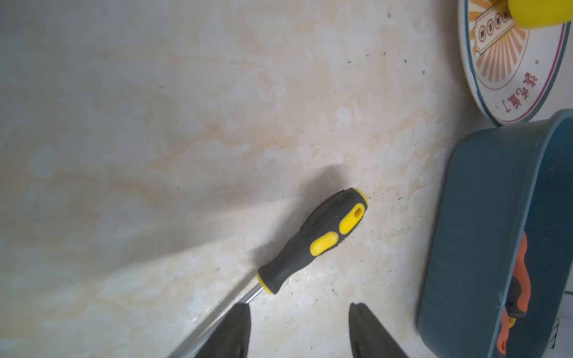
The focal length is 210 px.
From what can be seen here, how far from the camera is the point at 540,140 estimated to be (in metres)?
0.143

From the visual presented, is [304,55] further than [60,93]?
Yes

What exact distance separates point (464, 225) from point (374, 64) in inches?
5.94

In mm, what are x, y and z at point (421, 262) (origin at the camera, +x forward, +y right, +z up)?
(203, 137, -80)

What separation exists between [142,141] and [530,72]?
0.366 m

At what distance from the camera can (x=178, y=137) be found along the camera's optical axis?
0.104 meters

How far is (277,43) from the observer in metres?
0.119

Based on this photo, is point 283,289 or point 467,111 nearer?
point 283,289

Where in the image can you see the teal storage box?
(471,235)

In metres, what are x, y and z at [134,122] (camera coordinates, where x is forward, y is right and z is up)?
(0.097, -0.068, 0.023)

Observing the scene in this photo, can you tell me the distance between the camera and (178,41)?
10.0 centimetres

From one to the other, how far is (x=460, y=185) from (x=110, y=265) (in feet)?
0.852

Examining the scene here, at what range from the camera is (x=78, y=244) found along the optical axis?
9.3 centimetres

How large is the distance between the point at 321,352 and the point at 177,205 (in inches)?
6.12

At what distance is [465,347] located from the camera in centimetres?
16.4

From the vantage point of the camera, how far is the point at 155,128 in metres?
0.100

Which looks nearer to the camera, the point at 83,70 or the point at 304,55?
the point at 83,70

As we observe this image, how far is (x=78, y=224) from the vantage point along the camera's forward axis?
0.092 metres
